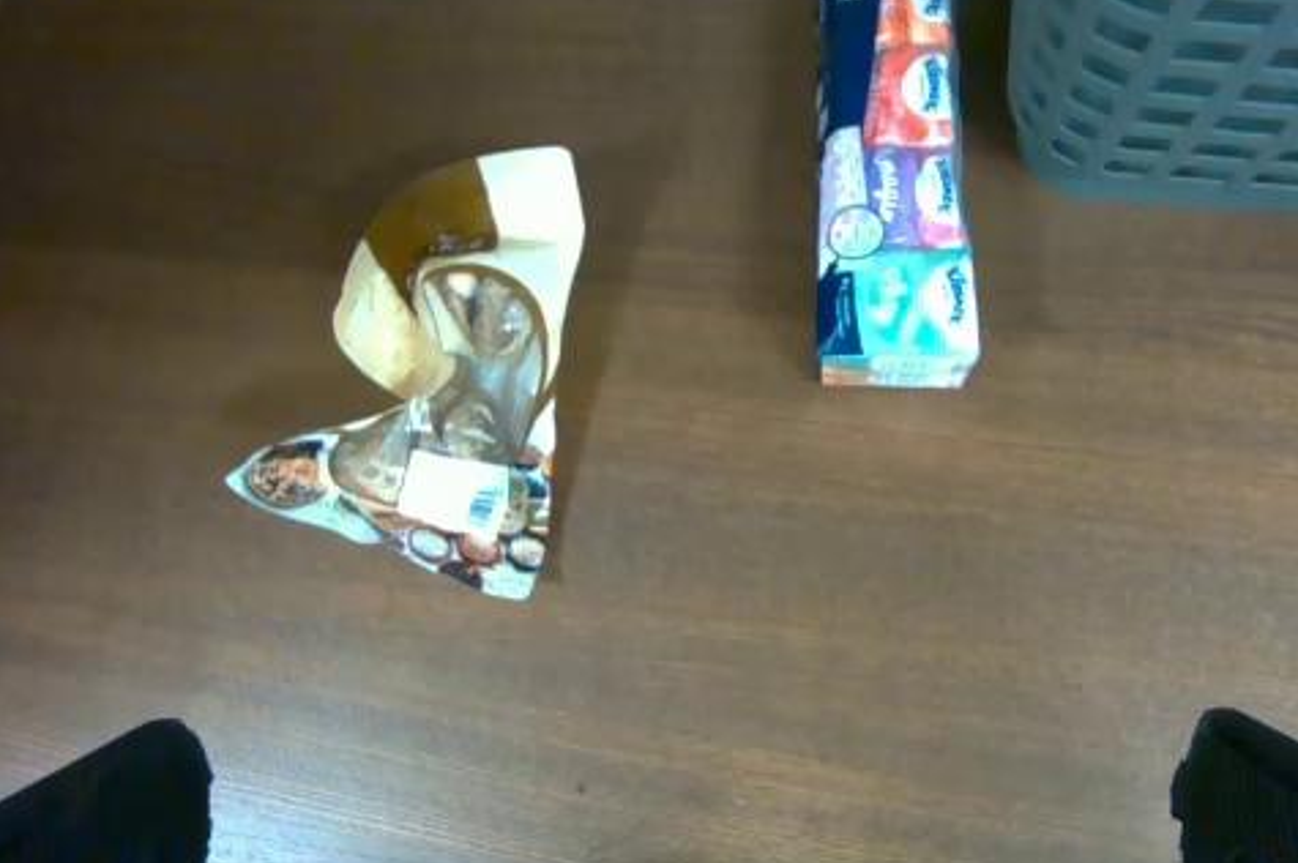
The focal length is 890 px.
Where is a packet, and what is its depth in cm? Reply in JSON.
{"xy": [419, 479], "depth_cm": 41.6}
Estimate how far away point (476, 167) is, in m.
0.427
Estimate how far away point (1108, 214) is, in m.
0.464
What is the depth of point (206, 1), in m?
0.547
